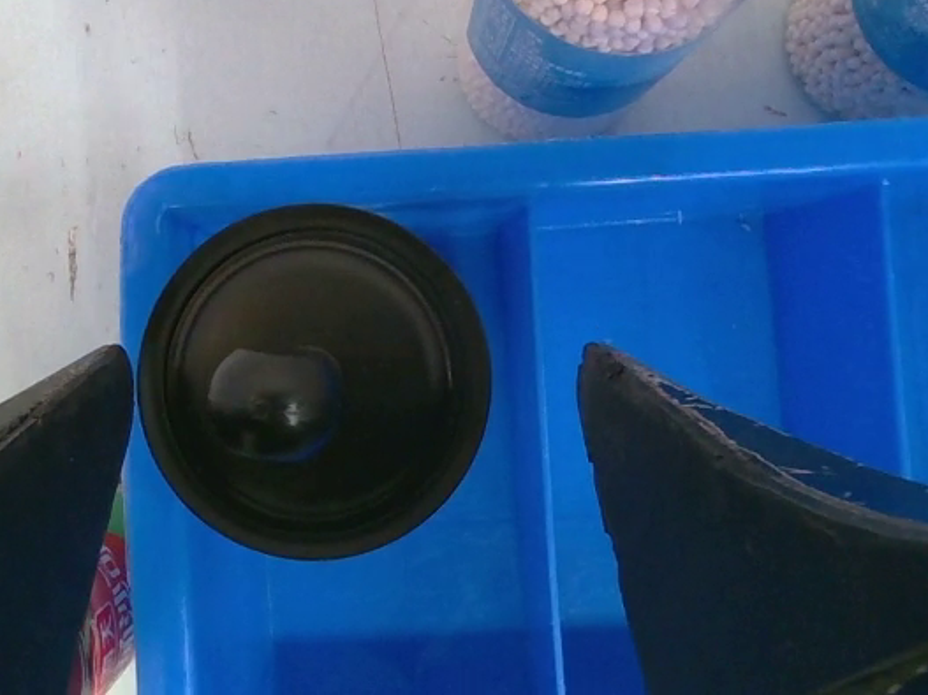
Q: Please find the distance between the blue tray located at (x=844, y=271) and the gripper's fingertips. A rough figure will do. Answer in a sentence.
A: Distance from the claw tips to the blue tray is estimated at 13 cm.
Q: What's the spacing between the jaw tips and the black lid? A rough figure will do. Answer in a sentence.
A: Measured from the fingertips, the black lid is 2 cm away.
